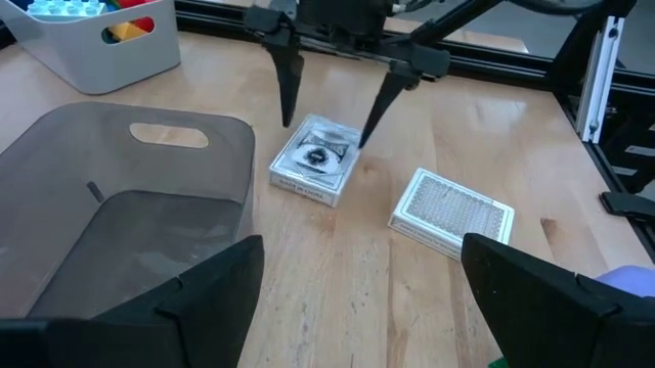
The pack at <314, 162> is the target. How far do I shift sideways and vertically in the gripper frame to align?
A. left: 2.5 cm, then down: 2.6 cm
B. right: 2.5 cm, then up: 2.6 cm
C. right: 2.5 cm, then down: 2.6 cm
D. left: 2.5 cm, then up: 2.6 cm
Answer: A.
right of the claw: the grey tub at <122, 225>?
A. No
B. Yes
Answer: A.
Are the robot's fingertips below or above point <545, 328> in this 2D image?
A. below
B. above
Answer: B.
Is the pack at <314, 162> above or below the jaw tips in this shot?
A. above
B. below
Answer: A.
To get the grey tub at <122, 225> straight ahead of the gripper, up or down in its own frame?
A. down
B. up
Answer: A.
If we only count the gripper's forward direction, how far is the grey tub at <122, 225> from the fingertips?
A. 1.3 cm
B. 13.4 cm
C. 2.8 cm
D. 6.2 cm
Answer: B.
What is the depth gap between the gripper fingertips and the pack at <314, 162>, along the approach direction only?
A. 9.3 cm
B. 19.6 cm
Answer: B.
